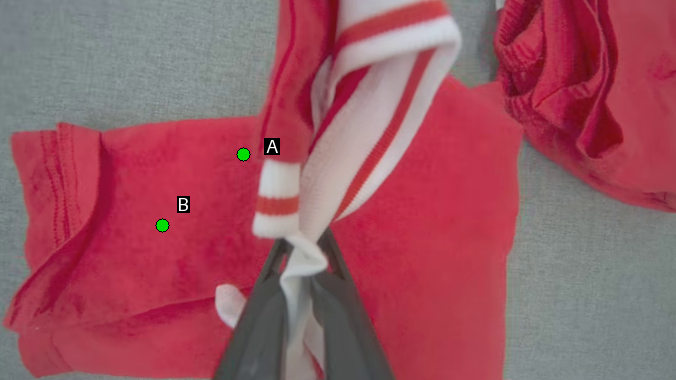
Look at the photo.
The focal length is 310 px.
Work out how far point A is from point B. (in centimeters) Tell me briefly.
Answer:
roughly 5.4 centimeters
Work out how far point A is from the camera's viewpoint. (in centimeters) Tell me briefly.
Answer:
It's about 15.7 centimeters away.
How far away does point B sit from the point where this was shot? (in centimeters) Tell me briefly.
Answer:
That's 15.2 centimeters.
